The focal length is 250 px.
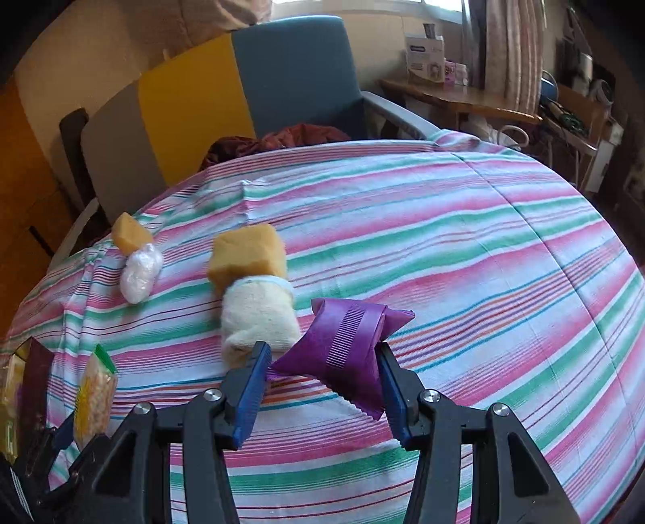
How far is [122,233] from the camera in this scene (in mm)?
224

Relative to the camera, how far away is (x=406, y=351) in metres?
0.161

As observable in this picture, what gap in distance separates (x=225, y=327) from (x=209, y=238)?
16.0 cm

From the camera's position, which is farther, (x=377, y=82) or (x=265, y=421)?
(x=377, y=82)

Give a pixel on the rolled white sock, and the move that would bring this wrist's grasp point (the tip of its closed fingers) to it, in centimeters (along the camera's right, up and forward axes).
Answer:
(260,315), offset (-3.9, 1.6, 2.2)

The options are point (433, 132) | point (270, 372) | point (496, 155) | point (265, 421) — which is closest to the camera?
point (270, 372)

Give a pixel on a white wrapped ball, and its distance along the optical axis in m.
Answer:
[141, 272], 0.219 m

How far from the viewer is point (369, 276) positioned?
8.05 inches

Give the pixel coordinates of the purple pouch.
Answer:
(343, 343)

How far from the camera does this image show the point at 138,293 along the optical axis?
0.217m

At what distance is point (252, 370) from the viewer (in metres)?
0.092

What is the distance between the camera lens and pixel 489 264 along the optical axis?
7.52 inches

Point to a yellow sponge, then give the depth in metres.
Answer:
(248,252), 0.196 metres

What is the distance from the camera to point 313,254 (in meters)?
0.229

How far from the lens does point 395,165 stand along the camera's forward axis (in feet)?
1.017

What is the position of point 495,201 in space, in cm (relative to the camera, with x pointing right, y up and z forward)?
(22.0, 10.2, 24.4)

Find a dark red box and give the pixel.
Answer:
(34, 375)

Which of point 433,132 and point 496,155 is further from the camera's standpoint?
point 433,132

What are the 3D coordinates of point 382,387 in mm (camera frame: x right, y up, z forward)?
(26, -44, 94)

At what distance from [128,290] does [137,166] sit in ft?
2.552

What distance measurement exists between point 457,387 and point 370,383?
0.087 meters

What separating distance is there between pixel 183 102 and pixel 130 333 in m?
0.773
